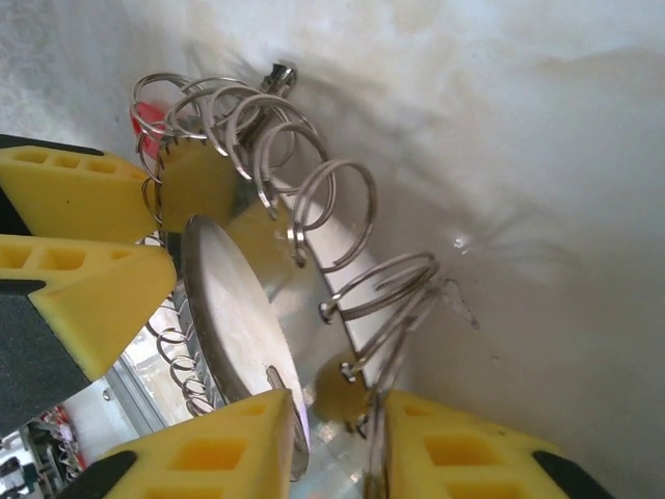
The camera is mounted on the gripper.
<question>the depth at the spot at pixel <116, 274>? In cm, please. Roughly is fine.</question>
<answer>It's about 11 centimetres away.</answer>
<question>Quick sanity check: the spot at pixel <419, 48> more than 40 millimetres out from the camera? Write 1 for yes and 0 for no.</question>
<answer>1</answer>
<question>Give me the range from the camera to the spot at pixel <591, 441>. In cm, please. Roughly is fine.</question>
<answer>Its depth is about 7 centimetres.</answer>
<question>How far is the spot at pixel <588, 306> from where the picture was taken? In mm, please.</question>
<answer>Estimated at 66 millimetres.</answer>
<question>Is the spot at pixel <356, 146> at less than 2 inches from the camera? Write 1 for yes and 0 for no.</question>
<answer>0</answer>
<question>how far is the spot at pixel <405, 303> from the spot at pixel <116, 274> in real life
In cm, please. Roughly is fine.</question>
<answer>roughly 8 centimetres</answer>
